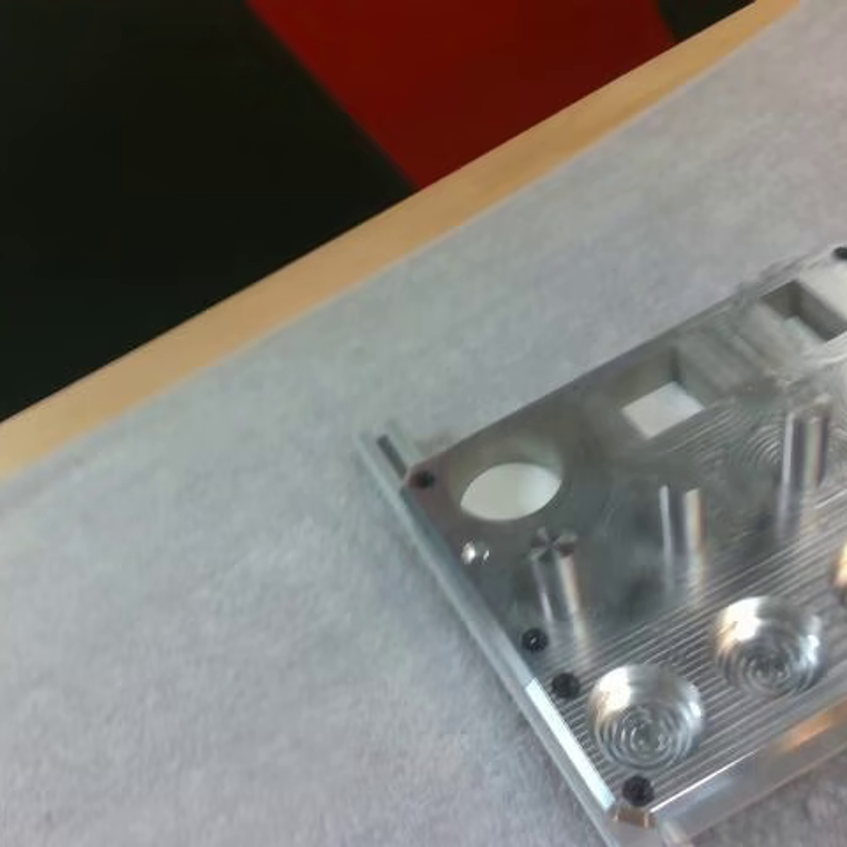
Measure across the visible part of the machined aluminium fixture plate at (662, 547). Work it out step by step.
Real size ≈ 18.5 cm
Opposite edges: (631, 352), (804, 770)
Size in the image = √((804 - 631)² + (770 - 352)²) = 452 px
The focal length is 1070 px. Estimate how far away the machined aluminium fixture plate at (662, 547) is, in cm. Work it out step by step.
Depth = focal length × real size / size in the image = 1070 × 18.5 / 452 = 43.8 cm
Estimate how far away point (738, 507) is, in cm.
41.4
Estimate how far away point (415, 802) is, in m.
0.431
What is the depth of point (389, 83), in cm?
96.0
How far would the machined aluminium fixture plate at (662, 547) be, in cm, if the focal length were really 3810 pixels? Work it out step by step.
Depth = focal length × real size / size in the image = 3810 × 18.5 / 452 = 155.9 cm
